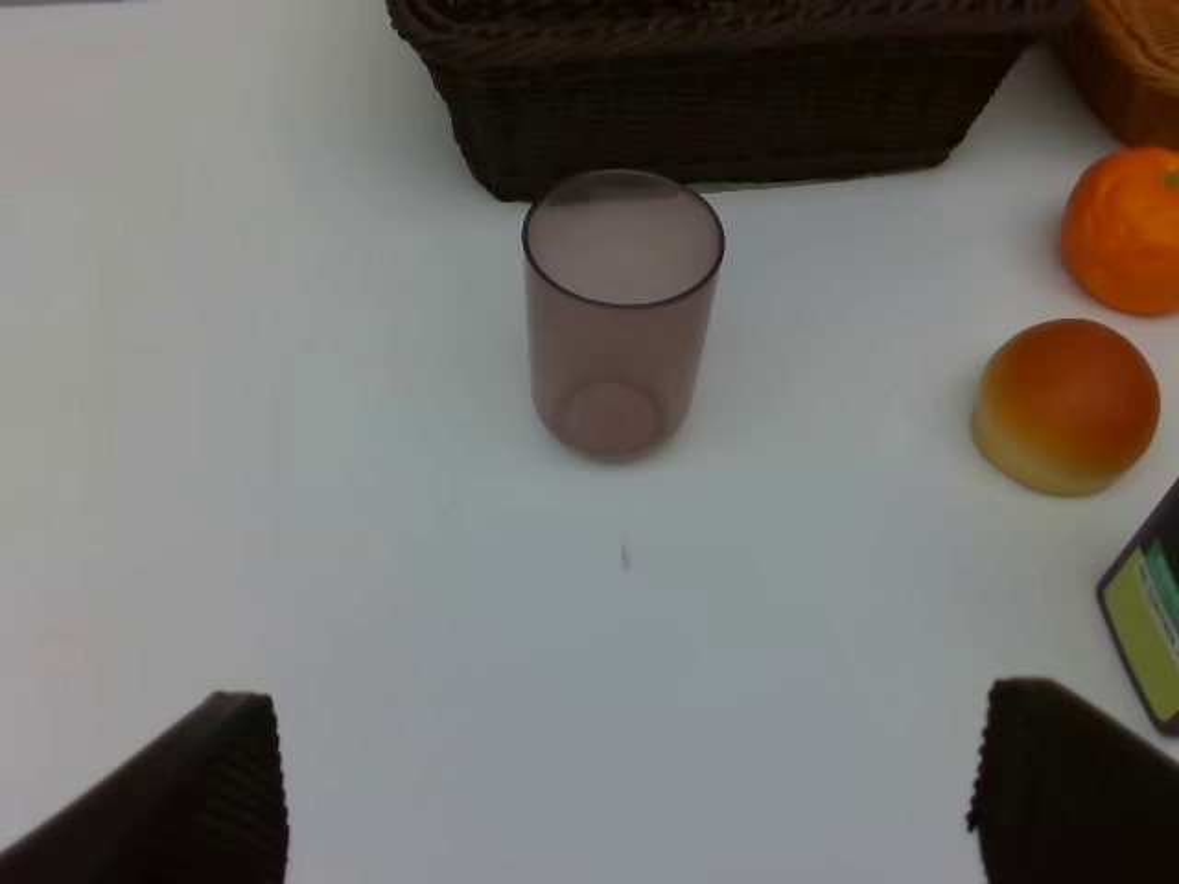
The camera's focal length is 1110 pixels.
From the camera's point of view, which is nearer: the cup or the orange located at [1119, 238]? cup
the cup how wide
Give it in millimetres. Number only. 61
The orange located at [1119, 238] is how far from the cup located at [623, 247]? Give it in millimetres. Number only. 222
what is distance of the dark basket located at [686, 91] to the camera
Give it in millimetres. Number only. 474
